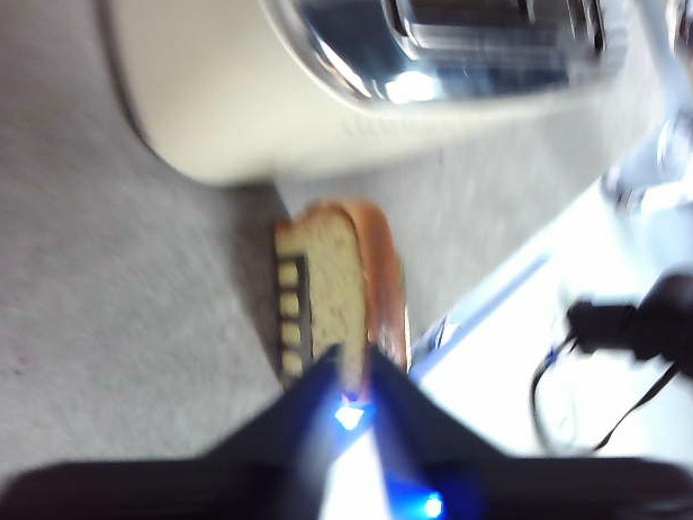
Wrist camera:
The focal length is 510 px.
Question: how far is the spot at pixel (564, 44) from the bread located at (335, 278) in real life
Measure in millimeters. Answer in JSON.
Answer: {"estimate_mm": 163}

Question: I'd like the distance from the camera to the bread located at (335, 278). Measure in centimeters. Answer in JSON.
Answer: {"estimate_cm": 26.0}

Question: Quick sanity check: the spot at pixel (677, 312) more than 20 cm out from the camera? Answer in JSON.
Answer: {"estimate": true}

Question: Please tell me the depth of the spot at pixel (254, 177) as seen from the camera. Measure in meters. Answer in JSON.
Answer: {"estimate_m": 0.321}

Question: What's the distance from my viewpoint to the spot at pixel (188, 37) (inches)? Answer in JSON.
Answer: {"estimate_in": 8.3}

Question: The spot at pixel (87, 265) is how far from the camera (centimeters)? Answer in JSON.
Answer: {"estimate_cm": 28.4}

